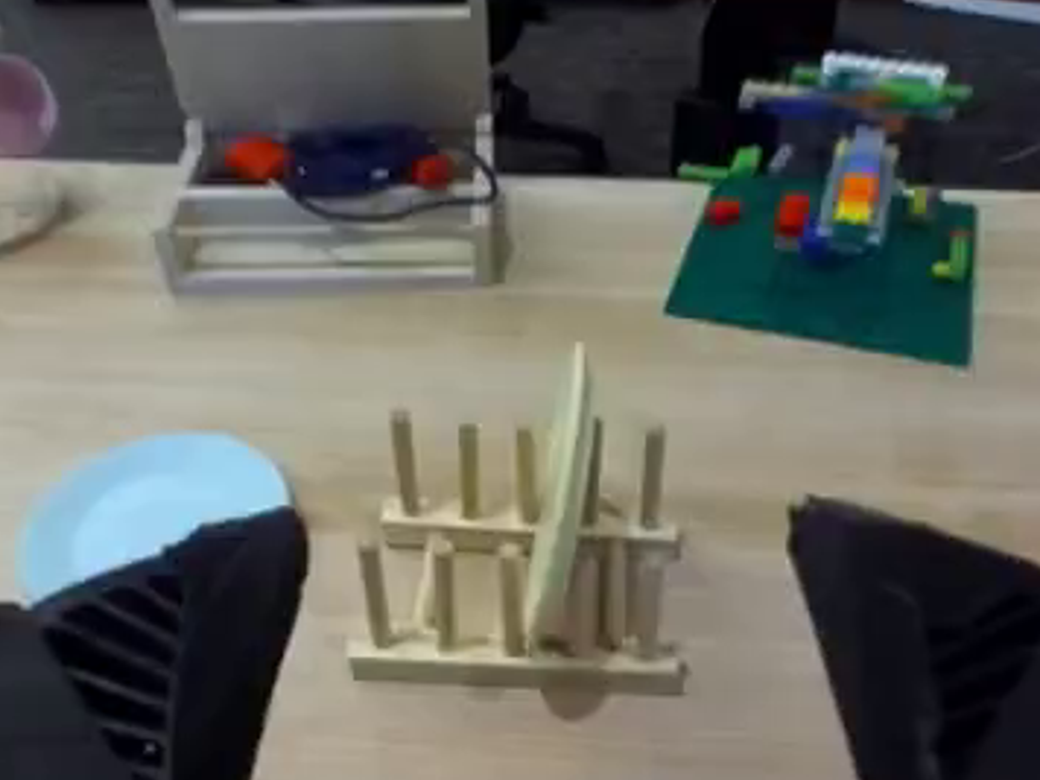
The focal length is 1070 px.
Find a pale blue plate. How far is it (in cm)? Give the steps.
Pixel: (150, 503)
Endpoints: (18, 545), (261, 453)
Size in the image = sqrt((261 - 18)^2 + (545 - 453)^2) = 260 px
True size: about 10.9 cm
Distance from the camera = focal length * true size / size in the image = 1070 * 10.9 / 260 = 44.9 cm
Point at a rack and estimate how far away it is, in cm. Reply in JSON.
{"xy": [515, 562], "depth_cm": 45.2}
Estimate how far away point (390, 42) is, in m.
0.600
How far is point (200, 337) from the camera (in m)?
0.576
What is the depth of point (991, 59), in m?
2.855
